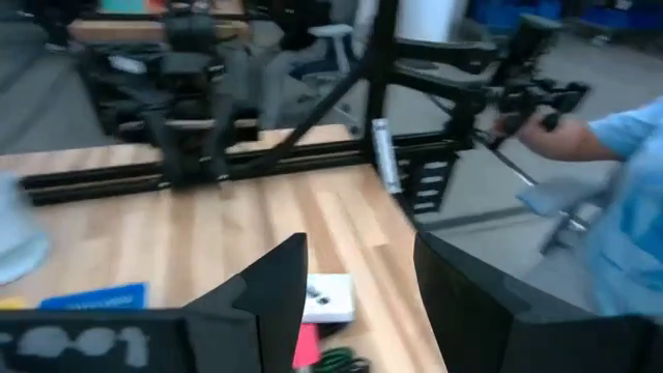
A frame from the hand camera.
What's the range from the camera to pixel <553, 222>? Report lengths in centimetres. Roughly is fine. about 197 cm
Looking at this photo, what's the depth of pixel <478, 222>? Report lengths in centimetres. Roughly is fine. about 194 cm
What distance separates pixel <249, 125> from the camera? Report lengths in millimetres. about 482 mm
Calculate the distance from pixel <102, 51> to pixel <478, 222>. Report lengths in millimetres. about 1885 mm
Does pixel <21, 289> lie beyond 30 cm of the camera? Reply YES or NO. YES
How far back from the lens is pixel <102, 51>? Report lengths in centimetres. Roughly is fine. about 62 cm
